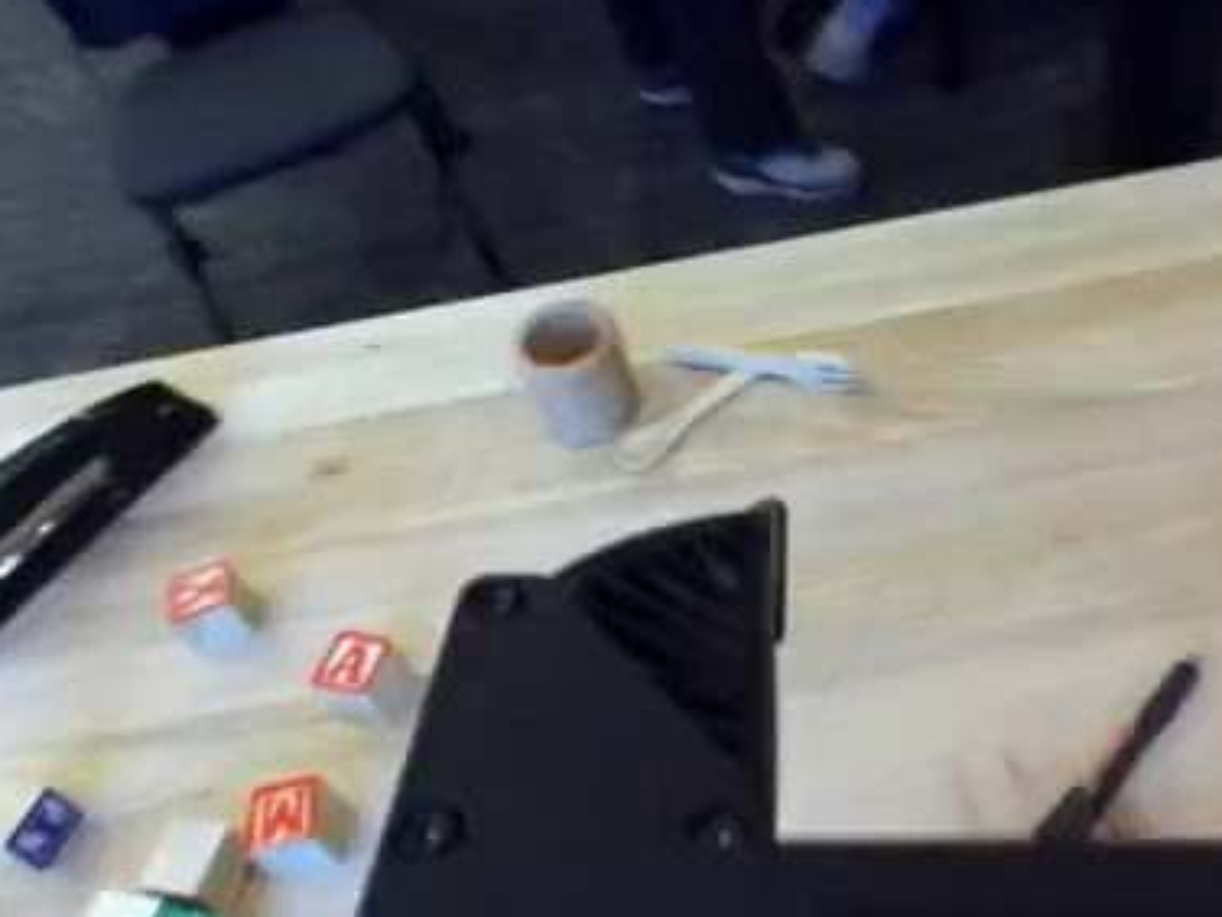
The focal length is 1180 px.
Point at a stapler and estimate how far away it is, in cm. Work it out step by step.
Location: (11, 525)
Opposite edges: (3, 459), (82, 546)
Size in the image = √((82 - 3)² + (546 - 459)²) = 118 px
Physical size ≈ 5.8 cm
Distance = focal length × physical size / size in the image = 1180 × 5.8 / 118 = 58.0 cm
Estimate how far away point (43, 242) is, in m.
2.221
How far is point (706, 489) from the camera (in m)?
0.590
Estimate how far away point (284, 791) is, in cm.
49.0
